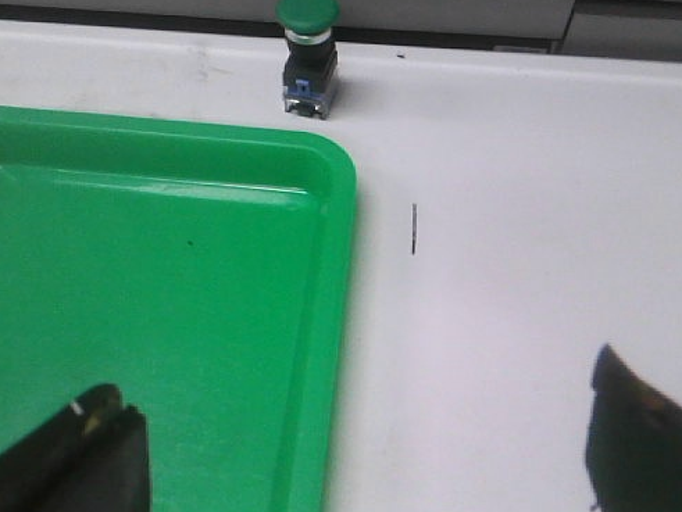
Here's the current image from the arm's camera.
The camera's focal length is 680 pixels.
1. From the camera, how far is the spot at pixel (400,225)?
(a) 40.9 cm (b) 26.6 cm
(a)
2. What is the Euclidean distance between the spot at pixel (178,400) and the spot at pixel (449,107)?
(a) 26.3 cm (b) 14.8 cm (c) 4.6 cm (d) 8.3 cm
(a)
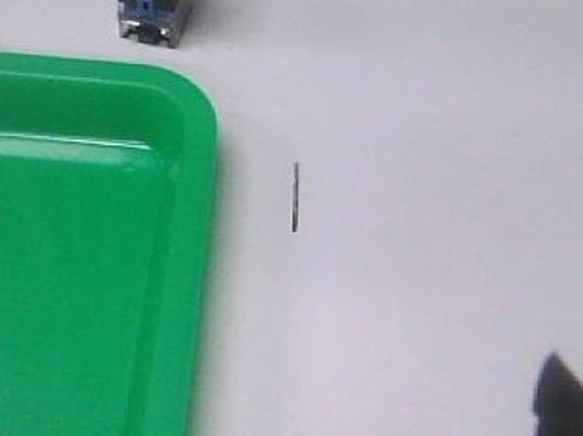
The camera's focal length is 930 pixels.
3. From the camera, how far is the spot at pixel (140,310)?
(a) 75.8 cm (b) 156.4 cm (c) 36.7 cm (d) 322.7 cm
(c)
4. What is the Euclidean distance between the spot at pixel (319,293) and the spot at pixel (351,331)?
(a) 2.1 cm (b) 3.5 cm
(a)
